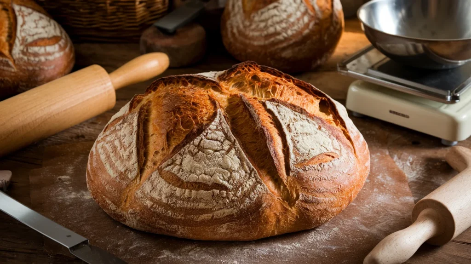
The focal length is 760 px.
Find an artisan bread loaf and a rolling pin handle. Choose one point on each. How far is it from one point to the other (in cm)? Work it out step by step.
Artisan bread loaf: pixel (228, 156), depth ≈ 63.2 cm
Rolling pin handle: pixel (140, 69), depth ≈ 84.6 cm
Offset across the image ≈ 13.3 cm
Depth offset = 84.6 - 63.2 = 21.4 cm
Straight-line distance = √(offset across the image² + depth offset²) = √(13.3² + 21.4²) = 25.2 cm
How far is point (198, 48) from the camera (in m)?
0.945
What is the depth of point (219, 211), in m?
0.624
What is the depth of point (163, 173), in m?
0.635
